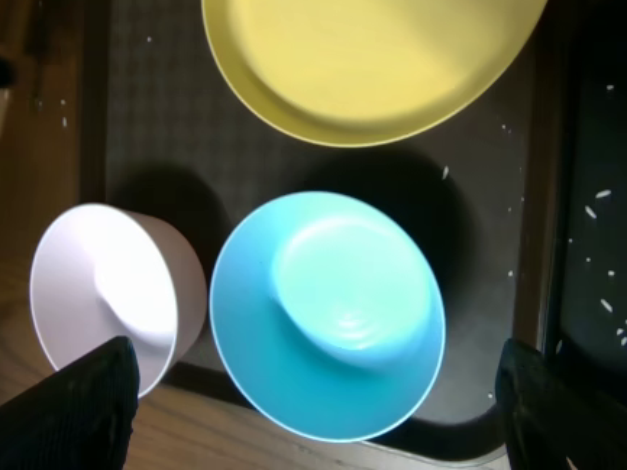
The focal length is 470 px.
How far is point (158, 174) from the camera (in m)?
0.315
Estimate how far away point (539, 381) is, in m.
0.079
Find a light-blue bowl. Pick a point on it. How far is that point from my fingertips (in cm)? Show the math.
Where the fingertips would meet: pixel (310, 379), depth ≈ 9.5 cm
Light-blue bowl: pixel (326, 310), depth ≈ 26.9 cm
Ahead = object depth − fingertip depth = 26.9 − 9.5 = 17.4 cm
Right of the fingertips ≈ 0.9 cm
Down from the fingertips ≈ 2.4 cm
Straight-line distance = √(ahead² + right² + down²) = √(17.4² + 0.9² + 2.4²) = 17.6 cm
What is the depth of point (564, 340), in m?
0.227
